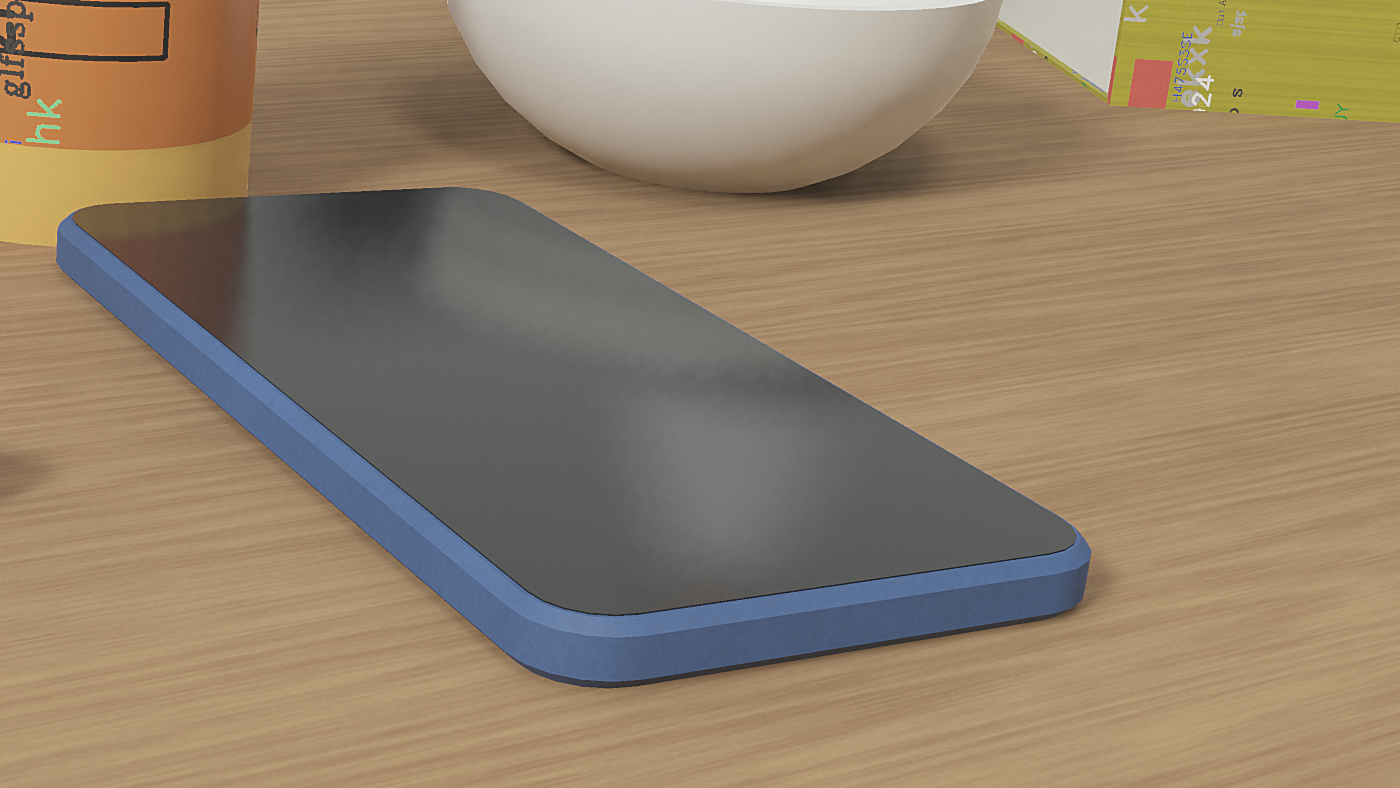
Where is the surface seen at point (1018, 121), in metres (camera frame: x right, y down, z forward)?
(0.065, -0.055, 0.564)

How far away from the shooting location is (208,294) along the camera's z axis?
0.371 meters

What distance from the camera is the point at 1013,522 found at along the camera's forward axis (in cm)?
32.4

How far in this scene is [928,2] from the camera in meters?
0.518

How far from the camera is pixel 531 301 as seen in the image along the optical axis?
38.4 centimetres

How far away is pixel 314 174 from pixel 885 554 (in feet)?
0.609

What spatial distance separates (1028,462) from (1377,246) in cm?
15.6

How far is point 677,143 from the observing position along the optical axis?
46.4cm

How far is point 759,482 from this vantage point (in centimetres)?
32.7

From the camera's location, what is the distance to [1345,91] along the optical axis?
1.965 ft

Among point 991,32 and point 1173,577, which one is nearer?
point 1173,577

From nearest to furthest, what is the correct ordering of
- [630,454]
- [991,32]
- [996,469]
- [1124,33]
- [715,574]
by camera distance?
[715,574] < [630,454] < [996,469] < [991,32] < [1124,33]

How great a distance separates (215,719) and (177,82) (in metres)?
0.163

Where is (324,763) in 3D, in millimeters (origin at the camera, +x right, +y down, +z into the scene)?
(-36, 35, 266)

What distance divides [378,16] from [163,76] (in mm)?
185

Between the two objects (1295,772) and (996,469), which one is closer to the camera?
(1295,772)

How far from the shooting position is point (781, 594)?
0.973ft

